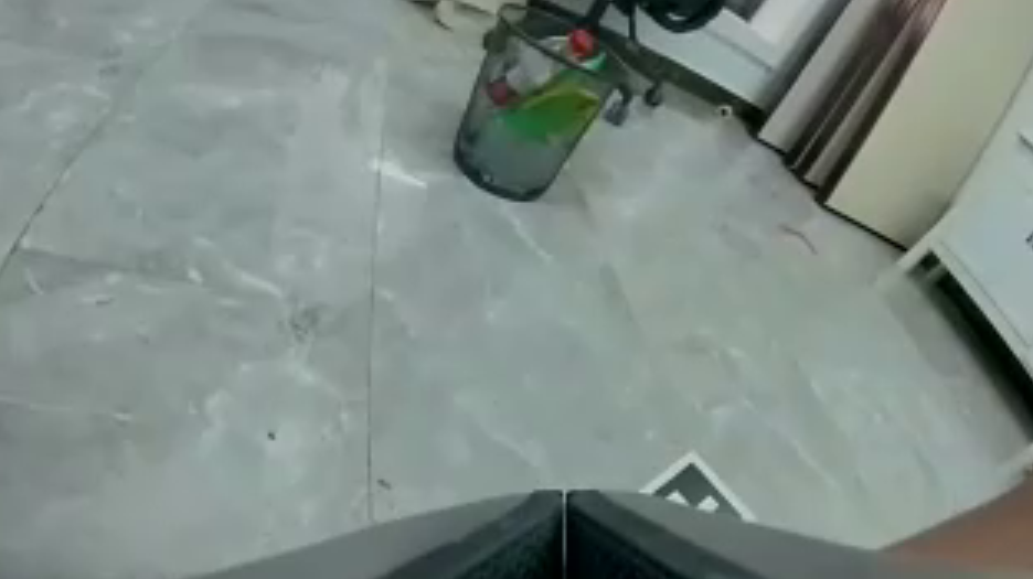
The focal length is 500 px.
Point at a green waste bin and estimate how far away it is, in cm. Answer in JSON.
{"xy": [547, 74], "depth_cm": 75.1}
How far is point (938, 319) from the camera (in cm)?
182.4
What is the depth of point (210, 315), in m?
0.46
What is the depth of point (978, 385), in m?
1.53
